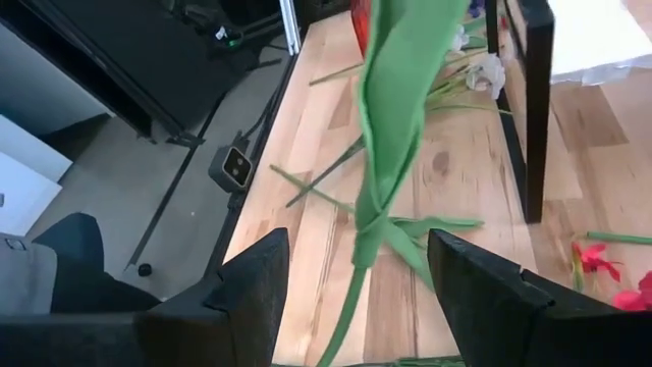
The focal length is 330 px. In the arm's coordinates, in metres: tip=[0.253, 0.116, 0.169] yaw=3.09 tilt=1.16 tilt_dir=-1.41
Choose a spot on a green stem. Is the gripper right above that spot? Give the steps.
Green stem: at (612, 238)
Spot straight below the gripper: below the image
Offset right in the image ≈ 0.126 m
Offset up in the image ≈ 0.073 m
Image right, in the arm's axes = (cos(yaw), sin(yaw)) = (cos(3.09), sin(3.09)) = (-0.999, 0.052)
Image up, in the arm's axes = (-sin(yaw), cos(yaw)) = (-0.052, -0.999)
Move = offset right × image right + offset up × image up = 0.126 × (-0.999, 0.052) + 0.073 × (-0.052, -0.999) = (-0.130, -0.066) m
Target = tip + move = (0.253, 0.116) + (-0.130, -0.066) = (0.123, 0.050) m
Length of the move = √((-0.130)² + (-0.066)²) = 0.146 m
Lined up (within 0.02 m)? 0.146 ≥ 0.02, so no
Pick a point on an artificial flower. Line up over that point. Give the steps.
Artificial flower: at (485, 76)
Spot straight below the gripper: below the image
Offset right in the image ≈ 0.100 m
Offset up in the image ≈ 0.272 m
Image right, in the arm's axes = (cos(yaw), sin(yaw)) = (cos(3.09), sin(3.09)) = (-0.999, 0.052)
Image up, in the arm's axes = (-sin(yaw), cos(yaw)) = (-0.052, -0.999)
Move = offset right × image right + offset up × image up = 0.100 × (-0.999, 0.052) + 0.272 × (-0.052, -0.999) = (-0.114, -0.267) m
Target = tip + move = (0.253, 0.116) + (-0.114, -0.267) = (0.139, -0.151) m
Length of the move = √((-0.114)² + (-0.267)²) = 0.290 m
Already lined up (within 0.02 m)? 0.290 ≥ 0.02, so no
